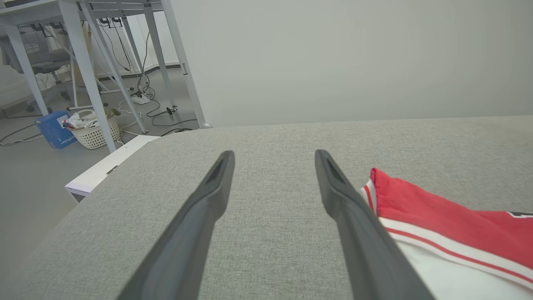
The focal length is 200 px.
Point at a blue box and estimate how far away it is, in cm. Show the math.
Position in the image: (54, 129)
Opposite edges: (49, 113), (66, 146)
Apparent span = √((66 - 49)² + (146 - 113)²) = 37 px
Actual span ≈ 22.5 cm
Distance = focal length × actual span / apparent span = 200 × 22.5 / 37 = 121.6 cm
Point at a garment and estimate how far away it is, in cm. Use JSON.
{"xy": [437, 217], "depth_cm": 19.8}
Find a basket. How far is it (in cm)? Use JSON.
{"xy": [93, 131], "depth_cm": 113.3}
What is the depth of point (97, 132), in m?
1.146
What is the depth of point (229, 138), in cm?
39.5
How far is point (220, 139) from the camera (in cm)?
40.1
